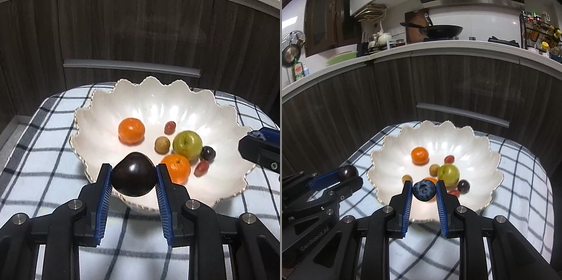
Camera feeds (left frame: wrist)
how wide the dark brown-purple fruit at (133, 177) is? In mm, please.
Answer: About 27 millimetres across.
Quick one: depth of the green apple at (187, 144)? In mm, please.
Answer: Depth: 275 millimetres.
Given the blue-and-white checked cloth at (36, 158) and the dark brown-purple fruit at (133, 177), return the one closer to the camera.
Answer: The dark brown-purple fruit.
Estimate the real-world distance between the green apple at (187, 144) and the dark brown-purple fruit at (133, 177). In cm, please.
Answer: About 18.8 centimetres apart.
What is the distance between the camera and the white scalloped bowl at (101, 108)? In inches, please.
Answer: The depth is 13.0 inches.
